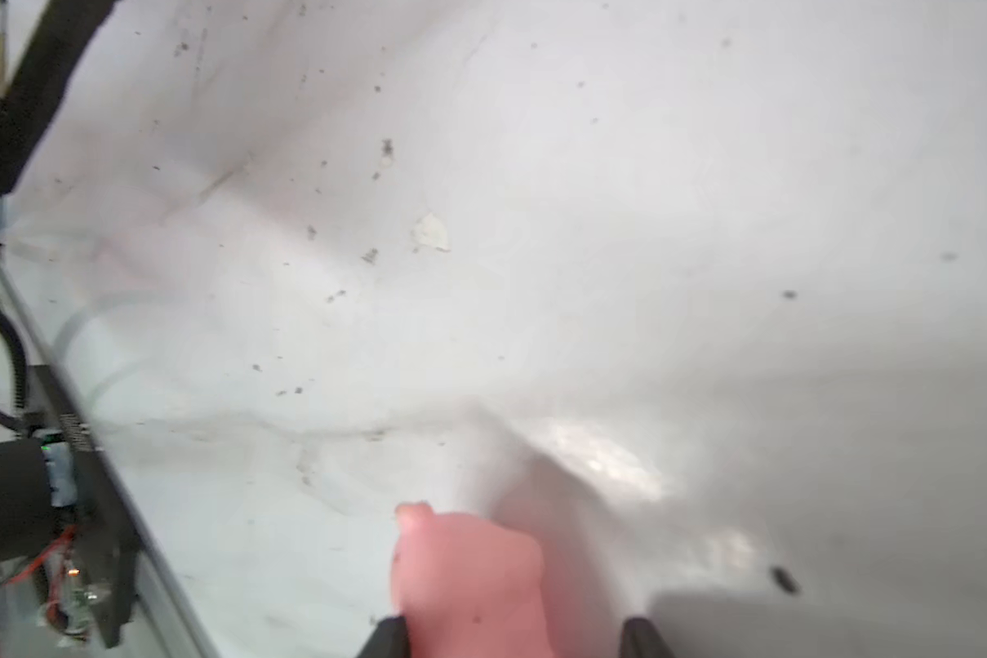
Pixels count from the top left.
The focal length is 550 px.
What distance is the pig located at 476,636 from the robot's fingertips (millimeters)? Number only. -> 6
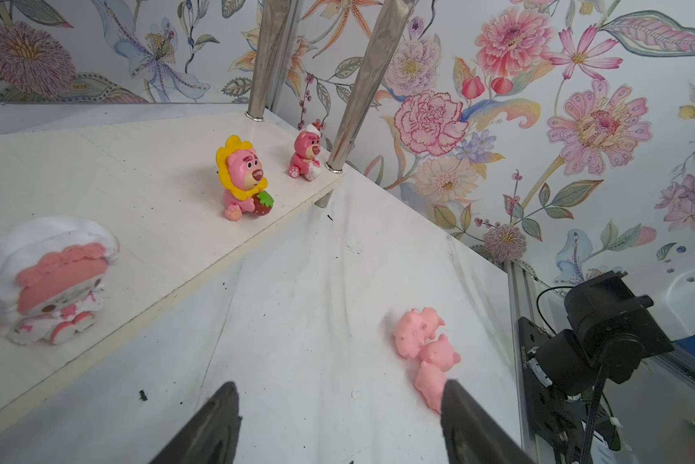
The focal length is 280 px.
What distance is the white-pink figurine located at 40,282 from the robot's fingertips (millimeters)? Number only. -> 131
